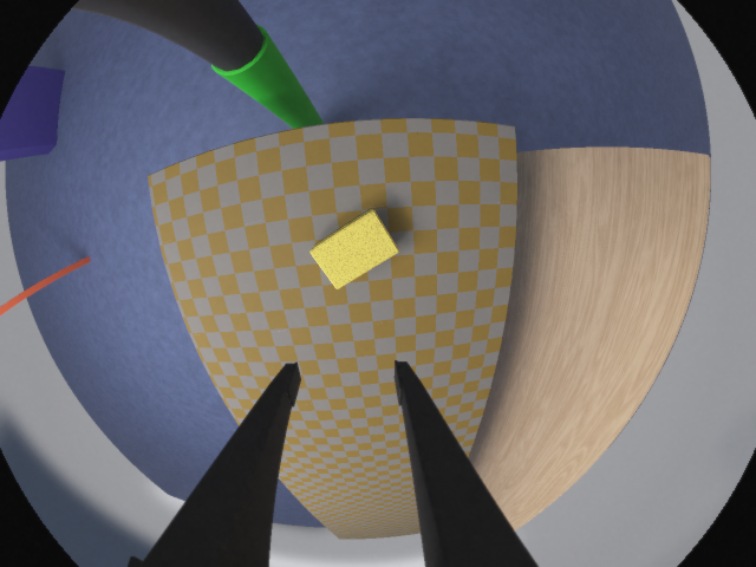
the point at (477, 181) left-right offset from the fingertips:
right by 17 centimeters
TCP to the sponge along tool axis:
21 centimeters
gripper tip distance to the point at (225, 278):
33 centimeters
